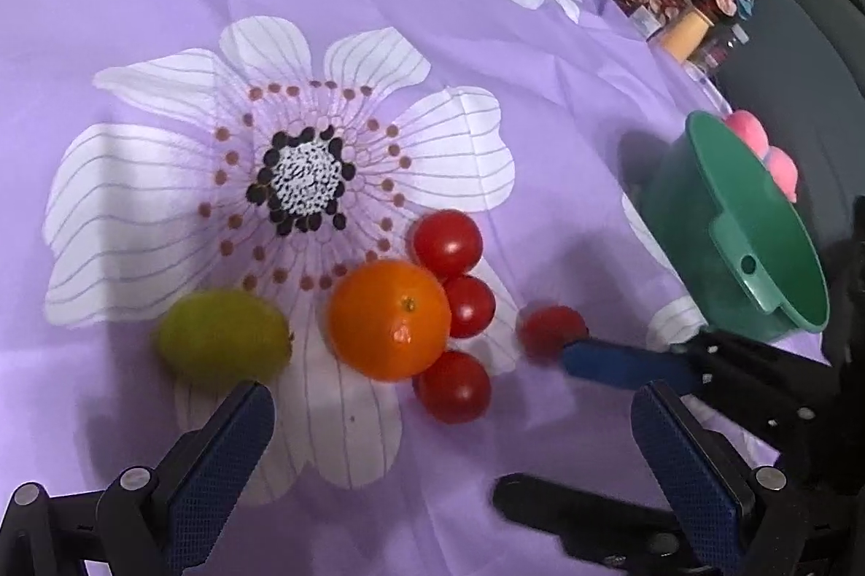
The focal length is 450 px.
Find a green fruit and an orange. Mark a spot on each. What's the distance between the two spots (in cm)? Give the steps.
Green fruit: at (224, 337), depth: about 12.3 cm
Orange: at (388, 321), depth: about 14.8 cm
Difference across the image: about 4.8 cm
Depth difference = 14.8 - 12.3 = 2.5 cm
Straight-line distance = sqrt(difference across the image^2 + depth difference^2) = sqrt(4.8^2 + 2.5^2) = 5.4 cm
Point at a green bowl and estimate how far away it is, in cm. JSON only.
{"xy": [735, 237], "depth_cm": 23.3}
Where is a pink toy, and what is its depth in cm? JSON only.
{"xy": [782, 170], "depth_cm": 57.9}
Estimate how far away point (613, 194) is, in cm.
27.0
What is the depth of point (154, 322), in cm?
12.3
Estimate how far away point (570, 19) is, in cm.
43.5
